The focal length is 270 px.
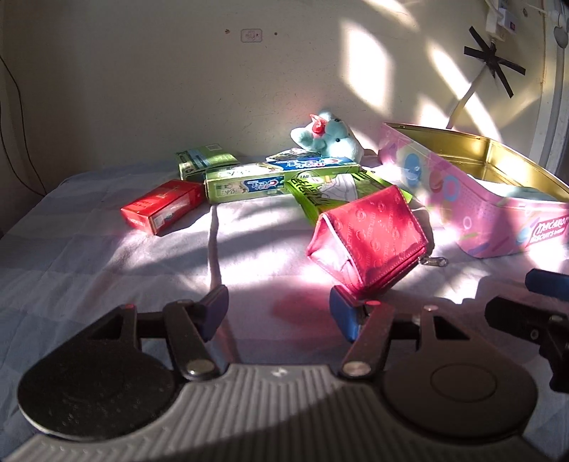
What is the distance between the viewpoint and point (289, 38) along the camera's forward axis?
0.34m

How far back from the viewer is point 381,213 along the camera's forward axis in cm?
20.5

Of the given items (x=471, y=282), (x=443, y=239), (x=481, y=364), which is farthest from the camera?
(x=443, y=239)

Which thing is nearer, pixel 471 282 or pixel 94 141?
pixel 471 282

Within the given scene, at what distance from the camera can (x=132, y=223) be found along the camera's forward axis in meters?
0.26

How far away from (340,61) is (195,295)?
40.7 centimetres

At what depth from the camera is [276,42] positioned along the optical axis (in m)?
0.34

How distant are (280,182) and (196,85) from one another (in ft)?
0.78

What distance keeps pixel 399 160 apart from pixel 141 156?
44.5cm

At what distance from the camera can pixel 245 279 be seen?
0.21 meters

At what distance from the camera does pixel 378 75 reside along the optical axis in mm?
380

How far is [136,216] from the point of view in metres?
0.25

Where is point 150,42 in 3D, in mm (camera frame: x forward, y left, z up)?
(319, 208, 308)

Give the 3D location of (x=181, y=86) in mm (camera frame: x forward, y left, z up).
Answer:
(376, 158, 236)

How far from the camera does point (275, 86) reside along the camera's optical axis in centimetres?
39.0

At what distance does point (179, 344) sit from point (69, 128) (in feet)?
1.79

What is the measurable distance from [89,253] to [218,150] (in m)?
0.24

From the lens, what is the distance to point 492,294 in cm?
17.3

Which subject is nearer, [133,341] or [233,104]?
[133,341]

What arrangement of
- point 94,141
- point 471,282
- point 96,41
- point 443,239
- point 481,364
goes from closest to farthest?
point 481,364
point 471,282
point 443,239
point 96,41
point 94,141

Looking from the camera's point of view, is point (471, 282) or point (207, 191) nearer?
point (471, 282)

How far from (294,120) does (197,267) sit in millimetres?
318

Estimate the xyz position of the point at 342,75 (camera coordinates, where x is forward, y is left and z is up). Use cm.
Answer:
(38.2, -10.9, 25.6)
